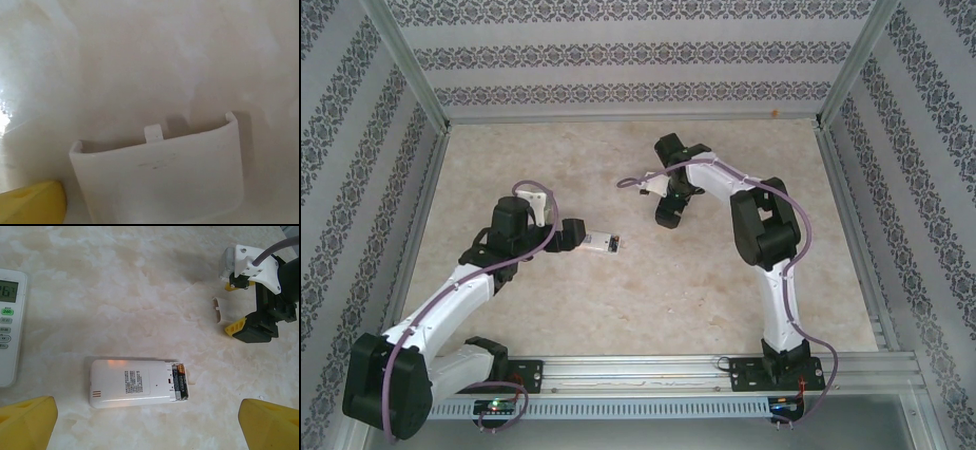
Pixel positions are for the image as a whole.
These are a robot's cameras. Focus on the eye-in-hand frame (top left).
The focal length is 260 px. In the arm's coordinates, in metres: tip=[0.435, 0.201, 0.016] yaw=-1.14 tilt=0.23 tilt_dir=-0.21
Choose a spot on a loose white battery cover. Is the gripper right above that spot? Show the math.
Loose white battery cover: at (161, 173)
Spot straight below the gripper: (186, 194)
Offset right in the picture: about -0.008 m
Offset up in the picture: about 0.013 m
Picture right, in the arm's axes = (cos(yaw), sin(yaw)) = (cos(-1.14), sin(-1.14)) = (0.418, -0.909)
Picture up, in the arm's axes = (-sin(yaw), cos(yaw)) = (0.909, 0.418)
Move = offset right * picture right + offset up * picture up = -0.008 * (0.418, -0.909) + 0.013 * (0.909, 0.418) = (0.008, 0.013) m
Target = tip + move = (0.435, 0.201) + (0.008, 0.013) = (0.443, 0.214) m
Distance to move = sqrt(0.008^2 + 0.013^2) = 0.015 m
Lined up (within 0.02 m)? 0.015 < 0.02, so yes
